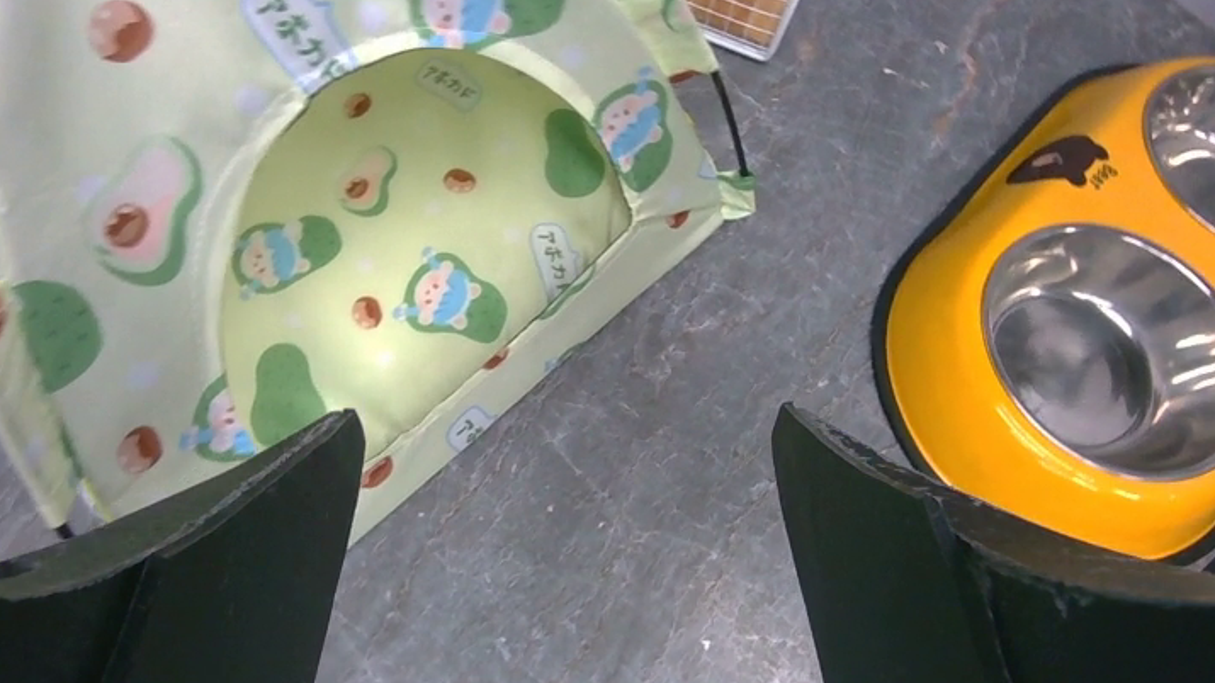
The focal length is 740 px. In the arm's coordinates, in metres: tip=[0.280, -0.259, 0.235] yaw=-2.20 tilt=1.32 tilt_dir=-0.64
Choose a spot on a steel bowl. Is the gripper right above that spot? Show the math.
Steel bowl: pixel (1113, 335)
Going straight down, the gripper lands at: (550, 576)
Error right in the image ≈ 0.316 m
Error up in the image ≈ 0.131 m
Image right, in the arm's axes = (cos(yaw), sin(yaw)) = (cos(-2.20), sin(-2.20)) = (-0.589, -0.808)
Image up, in the arm's axes = (-sin(yaw), cos(yaw)) = (0.808, -0.589)
Move = error right · image right + error up · image up = 0.316 · (-0.589, -0.808) + 0.131 · (0.808, -0.589) = (-0.080, -0.332) m
New position = tip + move = (0.280, -0.259) + (-0.080, -0.332) = (0.200, -0.591) m
Distance to move = √((-0.080)² + (-0.332)²) = 0.342 m
Lined up (within 0.02 m)? 0.342 ≥ 0.02, so no
